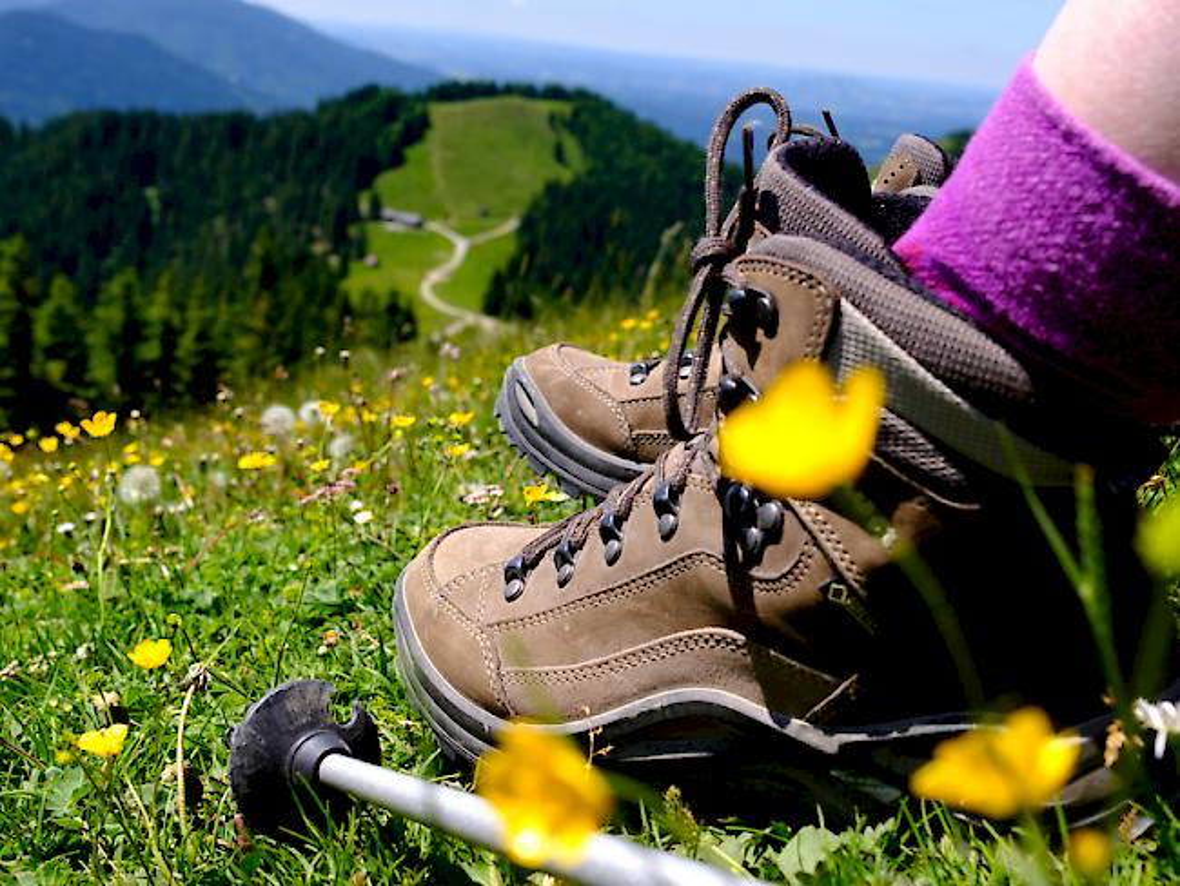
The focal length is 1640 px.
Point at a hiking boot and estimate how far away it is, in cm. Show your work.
Location: (792, 580)
Opposite edges: (405, 683), (1124, 482)
Apparent span = √((1124 − 405)² + (683 − 482)²) = 747 px
Actual span ≈ 26.3 cm
Depth = focal length × actual span / apparent span = 1640 × 26.3 / 747 = 57.7 cm
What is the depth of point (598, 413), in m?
0.895
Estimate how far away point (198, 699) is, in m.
0.736
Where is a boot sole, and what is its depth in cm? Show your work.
Location: (748, 748)
Opposite edges: (411, 699), (1124, 792)
Apparent span = √((1124 − 411)² + (792 − 699)²) = 719 px
Actual span ≈ 26.6 cm
Depth = focal length × actual span / apparent span = 1640 × 26.6 / 719 = 60.7 cm
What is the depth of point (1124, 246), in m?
0.498
